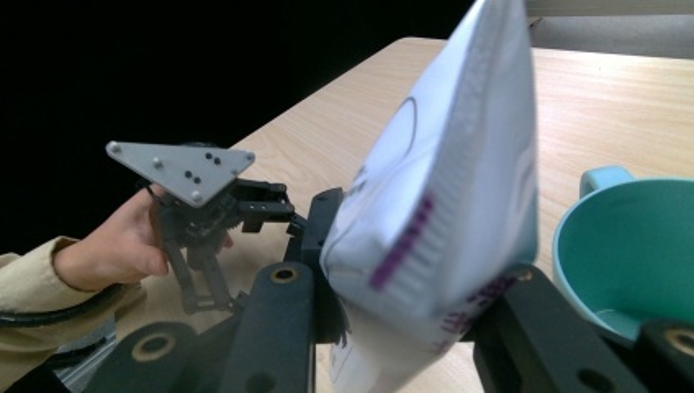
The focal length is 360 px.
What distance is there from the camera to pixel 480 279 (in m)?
0.063

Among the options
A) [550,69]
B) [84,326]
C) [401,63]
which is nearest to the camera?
[84,326]

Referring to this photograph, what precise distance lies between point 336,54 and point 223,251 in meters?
0.825

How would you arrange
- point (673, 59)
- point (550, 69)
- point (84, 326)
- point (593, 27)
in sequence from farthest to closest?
point (593, 27) > point (550, 69) > point (673, 59) > point (84, 326)

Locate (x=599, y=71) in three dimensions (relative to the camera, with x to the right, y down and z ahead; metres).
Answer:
(0.281, -0.138, 0.391)

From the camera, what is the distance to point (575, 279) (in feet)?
0.590

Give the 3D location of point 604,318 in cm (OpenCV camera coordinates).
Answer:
(14.6, 6.9, 19.9)

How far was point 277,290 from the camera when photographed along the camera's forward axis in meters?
0.070

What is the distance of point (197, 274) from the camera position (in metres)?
0.265

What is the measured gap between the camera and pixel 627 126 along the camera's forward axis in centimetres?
31.9

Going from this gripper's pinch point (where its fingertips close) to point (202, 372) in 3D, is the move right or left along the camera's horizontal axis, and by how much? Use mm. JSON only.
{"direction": "left", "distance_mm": 34}

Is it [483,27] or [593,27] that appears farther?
[593,27]

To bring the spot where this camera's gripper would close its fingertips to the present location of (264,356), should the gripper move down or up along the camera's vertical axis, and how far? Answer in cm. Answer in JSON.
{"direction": "down", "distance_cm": 1.8}

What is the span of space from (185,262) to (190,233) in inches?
0.89

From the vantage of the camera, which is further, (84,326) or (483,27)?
(84,326)

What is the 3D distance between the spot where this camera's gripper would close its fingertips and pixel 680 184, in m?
0.139

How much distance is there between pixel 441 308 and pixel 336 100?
0.544 meters

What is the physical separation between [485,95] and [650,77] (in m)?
0.423

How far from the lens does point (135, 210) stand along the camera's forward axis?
0.873 ft

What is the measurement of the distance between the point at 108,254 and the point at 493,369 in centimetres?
28.7

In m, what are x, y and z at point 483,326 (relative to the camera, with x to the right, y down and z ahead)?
(0.029, 0.028, 0.075)

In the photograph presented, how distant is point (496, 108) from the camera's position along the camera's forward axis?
57mm

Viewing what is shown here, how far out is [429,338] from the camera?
0.067 metres

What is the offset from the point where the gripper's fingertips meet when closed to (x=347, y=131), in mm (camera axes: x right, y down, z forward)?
(-7, -95, 377)

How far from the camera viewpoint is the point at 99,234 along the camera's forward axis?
270 mm

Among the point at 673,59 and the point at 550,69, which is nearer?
the point at 673,59

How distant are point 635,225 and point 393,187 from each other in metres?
0.167
